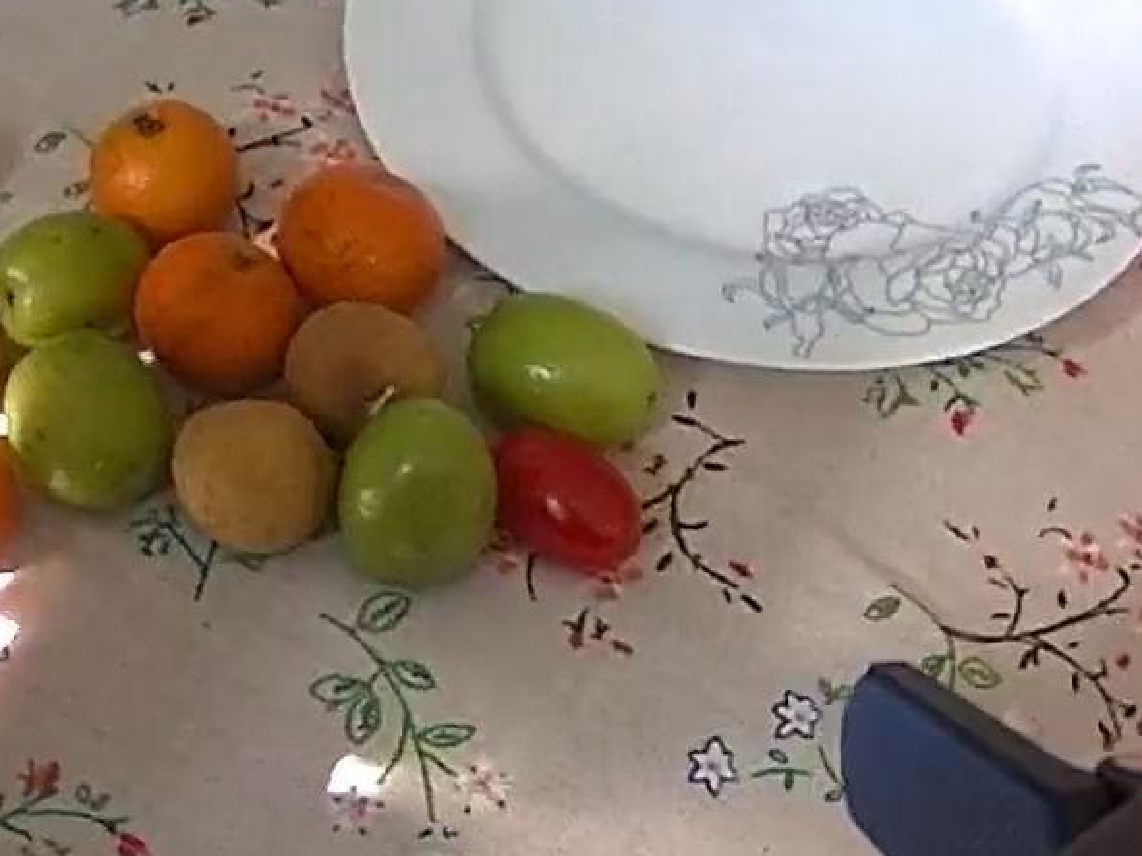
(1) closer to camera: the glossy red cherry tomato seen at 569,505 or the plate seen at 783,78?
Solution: the glossy red cherry tomato
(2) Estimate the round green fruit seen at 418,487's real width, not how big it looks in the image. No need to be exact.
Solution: ~27 mm
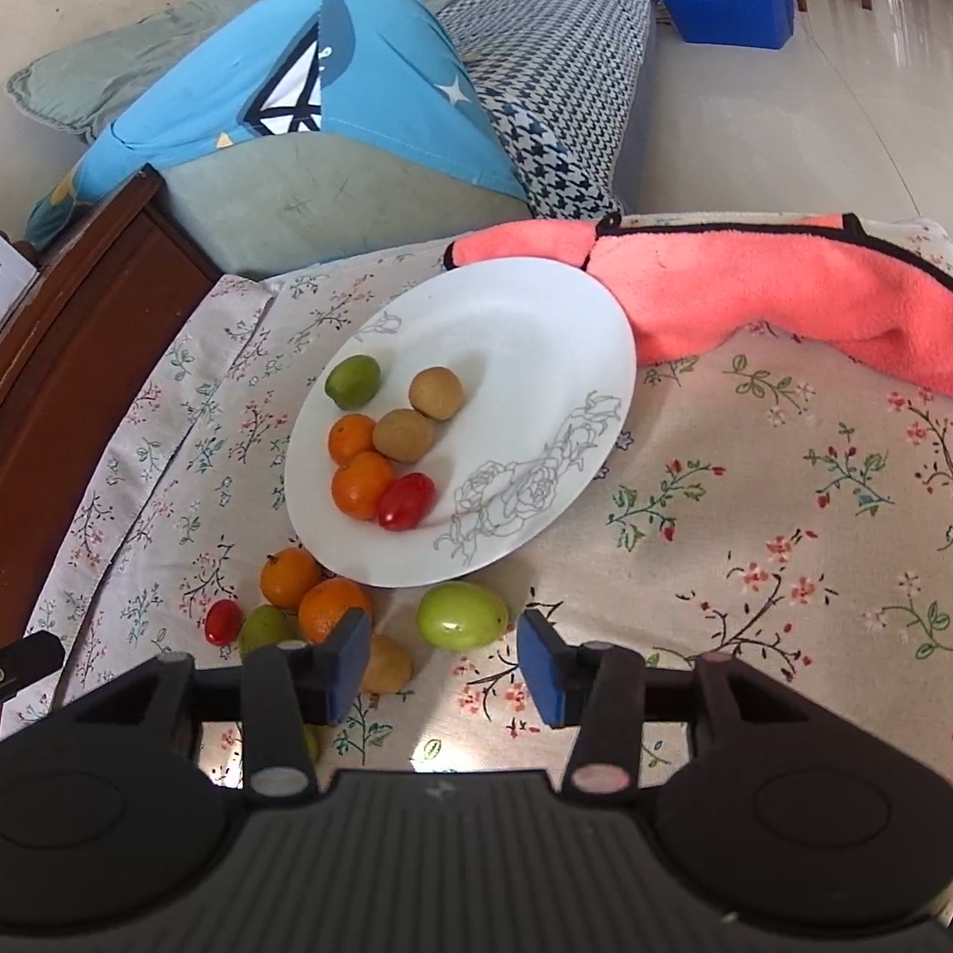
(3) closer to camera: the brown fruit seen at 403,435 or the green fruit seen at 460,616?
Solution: the green fruit
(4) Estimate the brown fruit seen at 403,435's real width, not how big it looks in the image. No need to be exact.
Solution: ~28 mm
